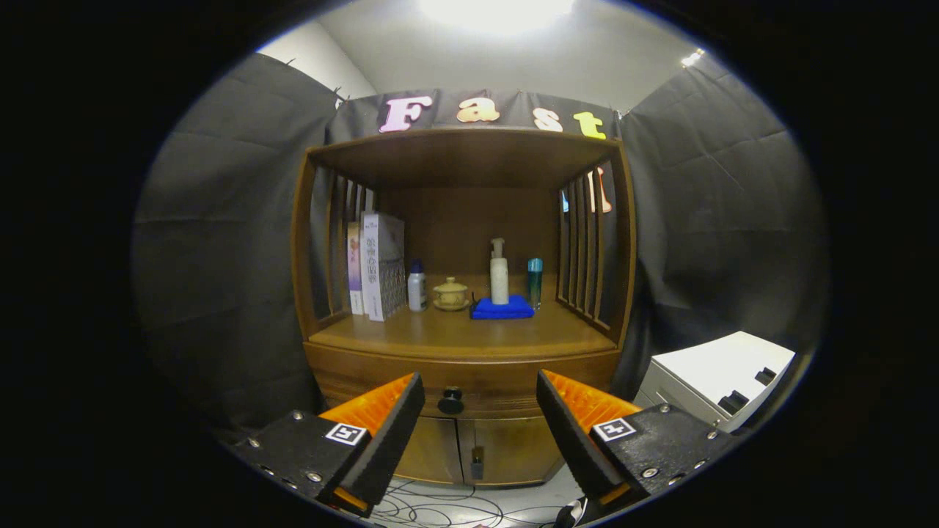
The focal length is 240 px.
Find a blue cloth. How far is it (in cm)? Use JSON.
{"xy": [516, 310], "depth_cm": 50.3}
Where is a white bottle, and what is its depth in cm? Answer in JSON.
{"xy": [497, 265], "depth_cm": 57.7}
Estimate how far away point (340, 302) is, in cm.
46.9
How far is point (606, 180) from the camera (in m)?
1.000
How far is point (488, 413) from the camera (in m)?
0.322
